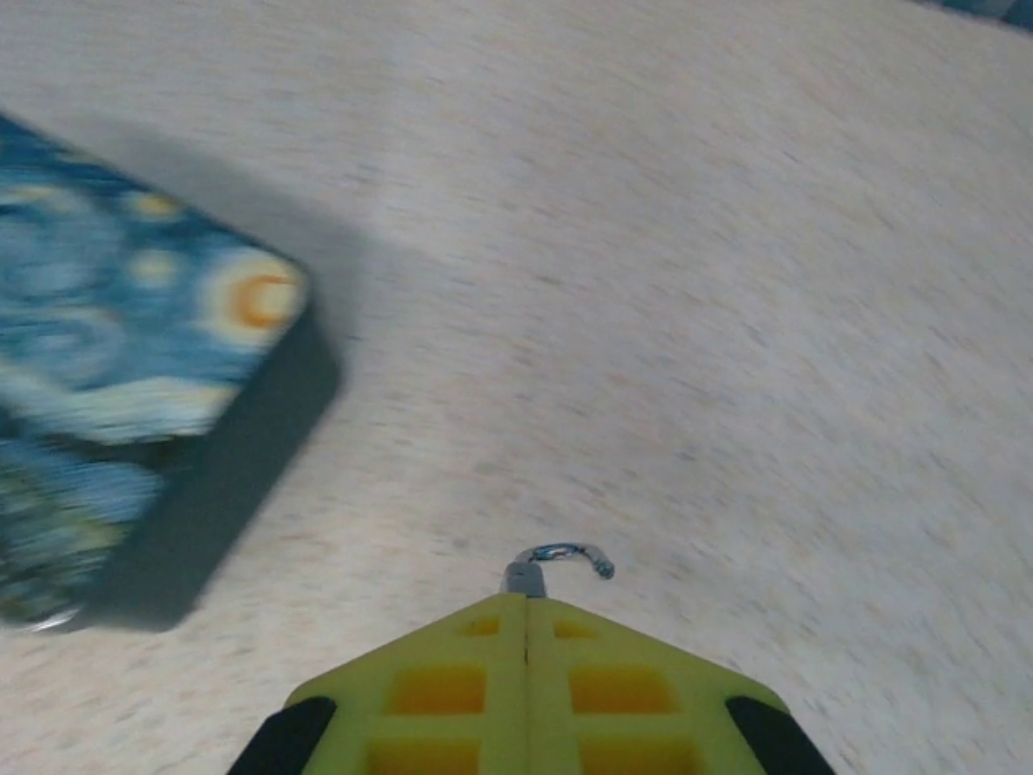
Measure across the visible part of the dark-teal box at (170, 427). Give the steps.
True size ≈ 14.9 cm
Opposite edges: (170, 197), (170, 627)
Size in pixels = 627 - 197 = 430 px
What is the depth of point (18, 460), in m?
0.176
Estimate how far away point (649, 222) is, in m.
0.316
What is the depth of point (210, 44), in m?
0.342
